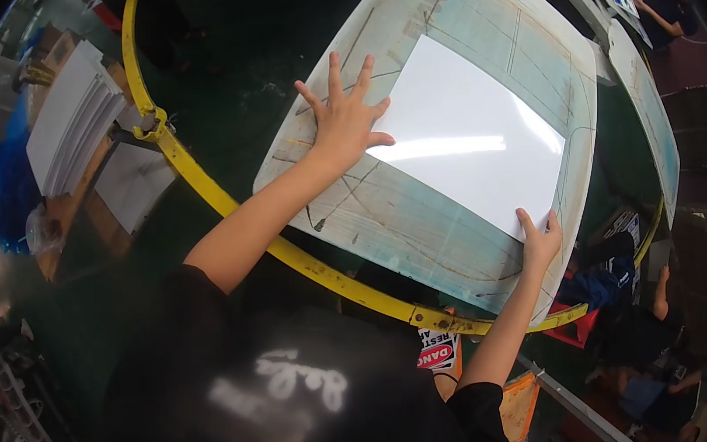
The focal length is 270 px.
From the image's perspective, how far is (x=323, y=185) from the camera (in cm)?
30.3

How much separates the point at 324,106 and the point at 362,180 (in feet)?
0.374

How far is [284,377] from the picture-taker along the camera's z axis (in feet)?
0.644

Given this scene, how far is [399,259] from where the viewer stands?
381mm

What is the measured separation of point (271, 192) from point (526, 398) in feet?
2.836

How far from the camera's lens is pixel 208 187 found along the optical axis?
48.0cm

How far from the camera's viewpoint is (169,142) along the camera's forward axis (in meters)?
0.463

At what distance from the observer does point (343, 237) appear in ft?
1.210

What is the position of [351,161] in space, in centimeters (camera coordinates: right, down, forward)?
(-0.3, -7.0, 31.4)

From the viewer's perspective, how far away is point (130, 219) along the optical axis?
958 mm

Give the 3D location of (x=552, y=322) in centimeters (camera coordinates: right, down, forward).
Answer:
(61.2, 30.0, 61.0)

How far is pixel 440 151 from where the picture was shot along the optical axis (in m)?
0.918

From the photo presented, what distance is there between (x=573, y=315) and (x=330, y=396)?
861 millimetres

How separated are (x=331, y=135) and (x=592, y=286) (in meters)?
1.012

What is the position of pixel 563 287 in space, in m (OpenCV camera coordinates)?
(0.834, 0.249, 0.796)

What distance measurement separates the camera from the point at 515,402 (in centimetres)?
54.1

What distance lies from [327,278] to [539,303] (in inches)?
17.04

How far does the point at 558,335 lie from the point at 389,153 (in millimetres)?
1441
